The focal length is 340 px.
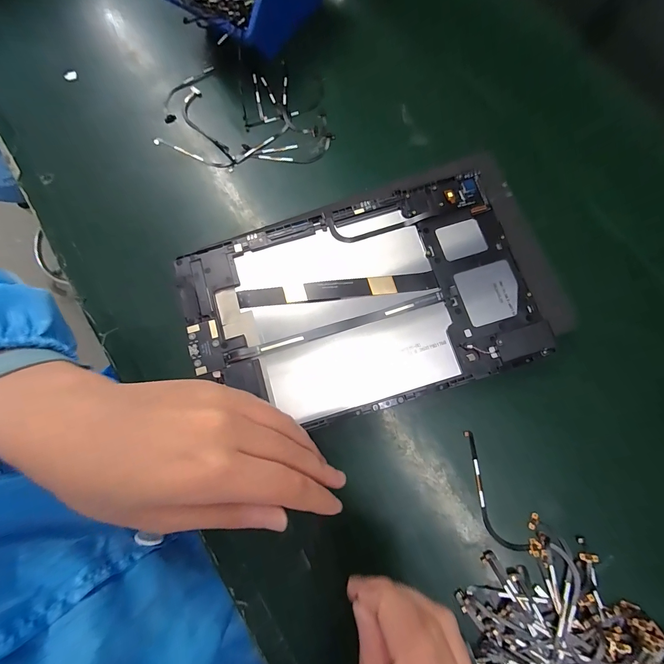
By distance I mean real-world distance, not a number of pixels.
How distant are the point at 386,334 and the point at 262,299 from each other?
0.094m

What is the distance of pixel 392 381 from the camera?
9.03 inches

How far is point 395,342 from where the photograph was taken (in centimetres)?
23.8

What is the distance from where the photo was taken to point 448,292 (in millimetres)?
242

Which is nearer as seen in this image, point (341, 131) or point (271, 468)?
point (271, 468)

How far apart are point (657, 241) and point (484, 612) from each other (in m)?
0.314

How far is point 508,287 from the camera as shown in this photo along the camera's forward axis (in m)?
0.242

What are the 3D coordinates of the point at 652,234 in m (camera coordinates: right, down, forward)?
(0.268, -0.081, 0.280)

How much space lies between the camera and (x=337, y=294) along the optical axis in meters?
0.248

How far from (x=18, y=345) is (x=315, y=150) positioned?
0.259 m

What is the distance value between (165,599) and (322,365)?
7.32 inches

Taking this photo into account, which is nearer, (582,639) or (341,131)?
(582,639)

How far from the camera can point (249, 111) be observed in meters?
0.319

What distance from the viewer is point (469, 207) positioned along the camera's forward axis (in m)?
0.255

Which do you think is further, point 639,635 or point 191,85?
point 191,85

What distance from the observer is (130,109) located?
13.24 inches

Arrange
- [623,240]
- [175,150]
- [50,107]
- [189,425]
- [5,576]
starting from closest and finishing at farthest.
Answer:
[189,425]
[5,576]
[623,240]
[175,150]
[50,107]

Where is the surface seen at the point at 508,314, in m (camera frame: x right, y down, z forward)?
(0.124, -0.011, 0.236)

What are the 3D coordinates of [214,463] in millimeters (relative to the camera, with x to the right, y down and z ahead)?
(-49, 56, 143)

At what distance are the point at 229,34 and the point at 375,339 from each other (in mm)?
281

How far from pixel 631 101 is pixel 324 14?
313 mm

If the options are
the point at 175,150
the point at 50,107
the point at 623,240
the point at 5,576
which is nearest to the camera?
the point at 5,576

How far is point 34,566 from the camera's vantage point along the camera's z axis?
19.4 cm
